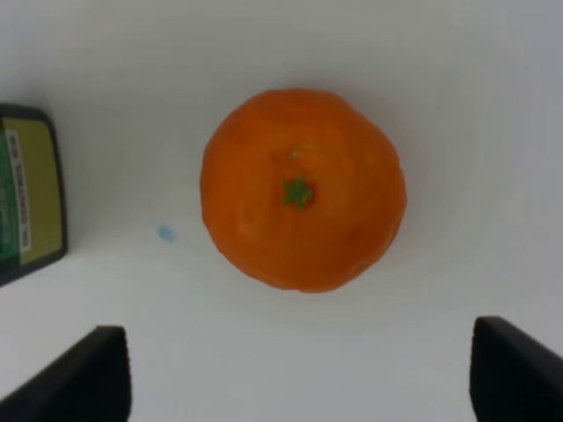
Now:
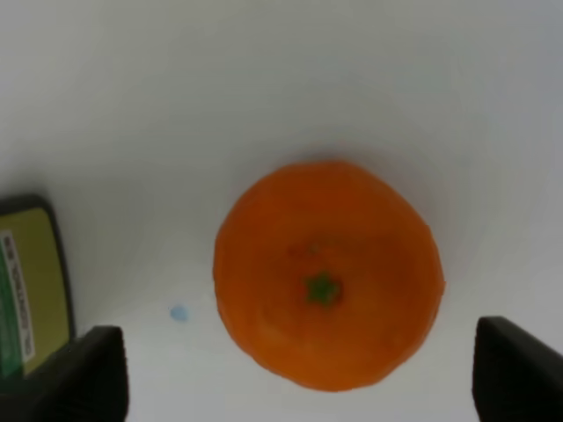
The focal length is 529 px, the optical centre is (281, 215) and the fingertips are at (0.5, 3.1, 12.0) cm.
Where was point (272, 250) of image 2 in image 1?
[255, 157]
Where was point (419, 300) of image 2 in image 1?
[383, 210]
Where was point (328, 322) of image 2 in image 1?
[302, 222]
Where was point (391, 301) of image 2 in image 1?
[358, 207]
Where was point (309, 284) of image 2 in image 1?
[286, 187]
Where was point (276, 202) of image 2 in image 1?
[261, 116]
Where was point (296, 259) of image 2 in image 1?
[276, 165]
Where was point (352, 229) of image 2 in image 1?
[327, 141]
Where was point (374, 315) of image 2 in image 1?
[343, 218]
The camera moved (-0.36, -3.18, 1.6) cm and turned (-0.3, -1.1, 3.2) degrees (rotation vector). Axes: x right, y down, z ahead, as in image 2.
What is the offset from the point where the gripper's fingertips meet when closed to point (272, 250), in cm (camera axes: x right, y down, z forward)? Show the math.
In image 1: (255, 157)
Lens distortion: small
Without the rotation = (255, 157) rotated by (0.3, 1.1, -3.2) degrees = (262, 156)
Parallax in y = 156 - 250 = -94 px
Pixels from centre = 156 - 215 = -59 px
Depth = (focal length * move down - pixels from centre * move ahead) / parallax = (529 * (-3.18) - (-59) * 1.6) / (-94) = (-1682.22 - (-94.4)) / (-94) = -1587.82 / (-94) = 16.9 cm
Right of the camera = (x - centre x) * depth / focal length = (272 - 281) * 16.9 / 529 = -0.3 cm
Down from the camera = (y - centre y) * depth / focal length = (250 - 215) * 16.9 / 529 = 1.1 cm
Offset = (right, down, depth) - fingertips = (-0.3, 1.1, 16.9) - (0.5, 3.1, 12.0) = (-0.8, -2.0, 4.9) cm
Between the fingers? no
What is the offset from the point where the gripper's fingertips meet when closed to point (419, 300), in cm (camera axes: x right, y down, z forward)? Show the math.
In image 1: (383, 210)
Lens distortion: small
Without the rotation = (383, 210) rotated by (0.3, 1.1, -3.2) degrees = (393, 201)
Parallax in y = 201 - 300 = -99 px
Pixels from centre = 201 - 215 = -14 px
Depth = (focal length * move down - pixels from centre * move ahead) / parallax = (529 * (-3.18) - (-14) * 1.6) / (-99) = (-1682.22 - (-22.4)) / (-99) = -1659.82 / (-99) = 16.8 cm
Right of the camera = (x - centre x) * depth / focal length = (419 - 281) * 16.8 / 529 = 4.4 cm
Down from the camera = (y - centre y) * depth / focal length = (300 - 215) * 16.8 / 529 = 2.7 cm
Offset = (right, down, depth) - fingertips = (4.4, 2.7, 16.8) - (0.5, 3.1, 12.0) = (3.9, -0.4, 4.8) cm
Between the fingers? no
